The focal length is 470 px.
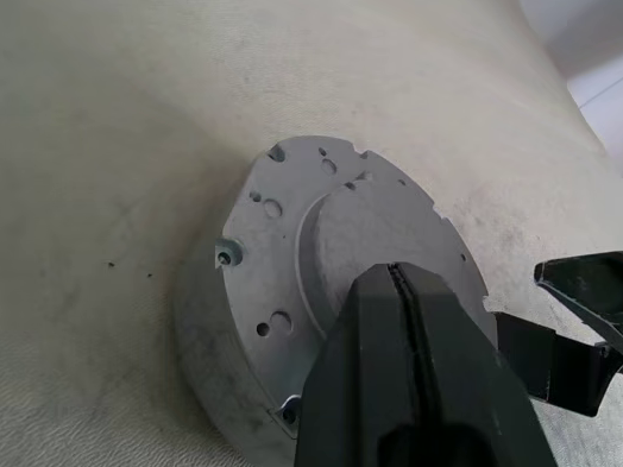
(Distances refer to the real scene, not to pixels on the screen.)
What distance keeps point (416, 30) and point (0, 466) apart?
31.5 centimetres

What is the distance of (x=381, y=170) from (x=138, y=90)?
0.249 feet

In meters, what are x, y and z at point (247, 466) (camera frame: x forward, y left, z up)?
(0.109, 0.015, -0.054)

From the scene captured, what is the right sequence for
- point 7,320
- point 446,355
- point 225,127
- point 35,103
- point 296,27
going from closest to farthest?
point 446,355
point 7,320
point 35,103
point 225,127
point 296,27

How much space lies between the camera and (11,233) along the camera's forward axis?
0.332 ft

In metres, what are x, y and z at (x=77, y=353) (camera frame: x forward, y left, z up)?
(0.098, 0.048, -0.025)

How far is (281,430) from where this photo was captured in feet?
0.28

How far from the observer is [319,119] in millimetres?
191

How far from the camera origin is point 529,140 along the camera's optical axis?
1.158 ft

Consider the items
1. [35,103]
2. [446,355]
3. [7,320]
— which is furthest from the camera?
[35,103]

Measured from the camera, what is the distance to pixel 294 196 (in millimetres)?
115

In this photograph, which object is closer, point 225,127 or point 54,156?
point 54,156

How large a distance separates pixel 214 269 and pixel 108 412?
0.121ft

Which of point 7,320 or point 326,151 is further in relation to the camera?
point 326,151

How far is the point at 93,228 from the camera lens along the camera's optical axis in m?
0.11

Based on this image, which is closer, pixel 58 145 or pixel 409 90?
pixel 58 145

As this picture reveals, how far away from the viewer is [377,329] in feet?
0.23

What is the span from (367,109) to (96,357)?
0.532 ft

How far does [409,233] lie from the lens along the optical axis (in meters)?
0.13

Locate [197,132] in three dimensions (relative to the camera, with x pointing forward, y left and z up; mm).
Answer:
(147, 35, 31)

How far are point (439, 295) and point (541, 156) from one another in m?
0.33

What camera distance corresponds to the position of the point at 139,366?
0.10m

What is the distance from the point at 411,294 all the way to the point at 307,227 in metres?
0.04
